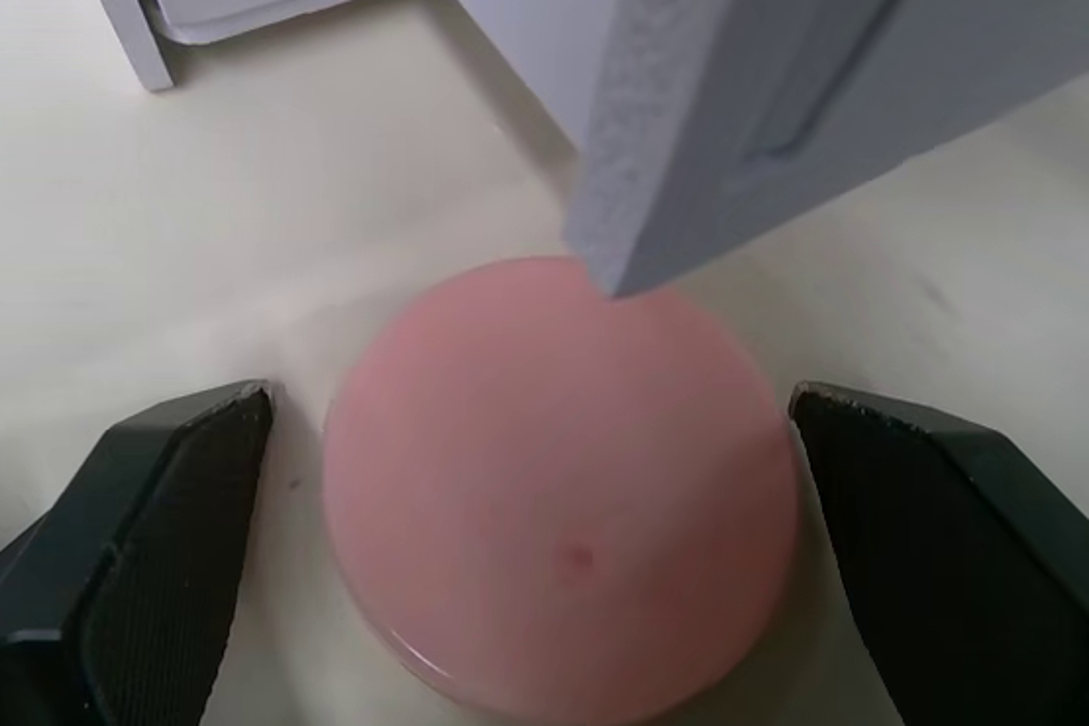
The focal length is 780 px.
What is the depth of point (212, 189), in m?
0.112
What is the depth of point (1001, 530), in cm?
6.2
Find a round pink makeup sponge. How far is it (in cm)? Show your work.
Pixel: (564, 473)
Edge pixels: (327, 428), (789, 558)
Size in pixels = sqrt((789 - 327)^2 + (558 - 428)^2) = 480 px
True size: about 5.1 cm
Distance from the camera = focal length * true size / size in pixels = 780 * 5.1 / 480 = 8.3 cm
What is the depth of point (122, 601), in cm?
6.0
